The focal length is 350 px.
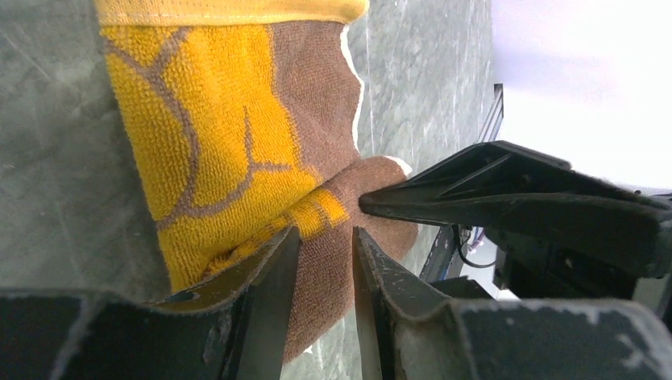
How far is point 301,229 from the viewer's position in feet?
0.472

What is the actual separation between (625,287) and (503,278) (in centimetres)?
7.3

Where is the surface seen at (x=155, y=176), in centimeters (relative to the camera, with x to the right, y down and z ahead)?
(-5.2, -0.4, 9.9)

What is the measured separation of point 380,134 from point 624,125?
62.0 centimetres

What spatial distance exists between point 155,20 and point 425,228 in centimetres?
32.7

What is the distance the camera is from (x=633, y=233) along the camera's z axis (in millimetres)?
112

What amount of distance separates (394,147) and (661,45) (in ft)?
1.835

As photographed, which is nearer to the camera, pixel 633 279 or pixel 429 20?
pixel 633 279

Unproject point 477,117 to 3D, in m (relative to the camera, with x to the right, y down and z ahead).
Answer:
(0.219, -0.112, 0.537)

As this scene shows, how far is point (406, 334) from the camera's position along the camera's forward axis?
1.89 inches

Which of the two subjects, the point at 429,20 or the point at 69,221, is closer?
the point at 69,221

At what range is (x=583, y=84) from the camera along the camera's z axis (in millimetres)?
619

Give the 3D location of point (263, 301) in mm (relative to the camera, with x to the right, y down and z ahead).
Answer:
(-20, 30, 93)

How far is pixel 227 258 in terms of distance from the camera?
4.86 inches

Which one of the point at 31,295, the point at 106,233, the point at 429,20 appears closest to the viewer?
the point at 31,295

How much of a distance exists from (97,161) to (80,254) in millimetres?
28

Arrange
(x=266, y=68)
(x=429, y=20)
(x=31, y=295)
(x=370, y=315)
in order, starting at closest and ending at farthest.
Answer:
(x=31, y=295) < (x=370, y=315) < (x=266, y=68) < (x=429, y=20)

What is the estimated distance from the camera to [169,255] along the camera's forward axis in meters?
0.113

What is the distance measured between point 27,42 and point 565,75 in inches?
29.45

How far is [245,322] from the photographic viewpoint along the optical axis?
0.251ft

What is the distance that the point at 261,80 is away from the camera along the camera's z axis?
0.425 feet

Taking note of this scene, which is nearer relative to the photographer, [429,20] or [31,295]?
[31,295]

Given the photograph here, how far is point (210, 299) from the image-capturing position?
7.2cm
